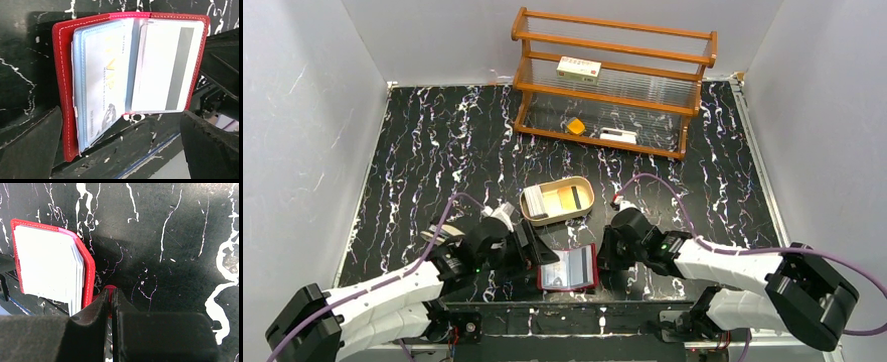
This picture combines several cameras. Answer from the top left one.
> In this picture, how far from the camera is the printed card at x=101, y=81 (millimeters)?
Its depth is about 169 millimeters.
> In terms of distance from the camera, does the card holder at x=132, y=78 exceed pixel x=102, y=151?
No
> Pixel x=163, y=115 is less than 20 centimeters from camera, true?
No
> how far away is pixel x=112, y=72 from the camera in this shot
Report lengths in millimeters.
Its depth is about 178 millimeters.
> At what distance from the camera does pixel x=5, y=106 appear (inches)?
Approximately 5.6 inches.
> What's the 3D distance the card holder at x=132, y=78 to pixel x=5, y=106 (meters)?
It's about 0.107 meters.
